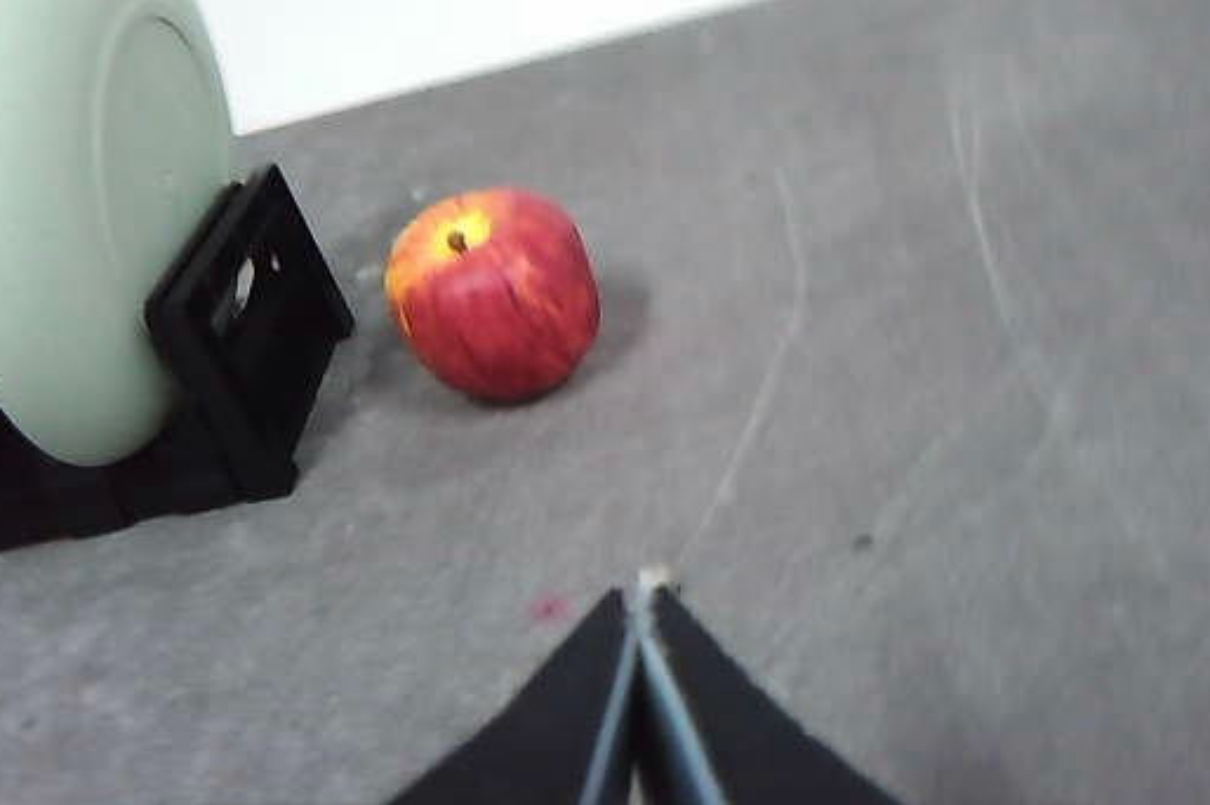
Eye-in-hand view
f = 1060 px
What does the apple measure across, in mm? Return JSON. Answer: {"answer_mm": 68}
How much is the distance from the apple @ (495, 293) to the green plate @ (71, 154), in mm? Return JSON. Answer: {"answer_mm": 126}
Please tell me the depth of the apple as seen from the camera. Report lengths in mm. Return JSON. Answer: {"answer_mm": 345}
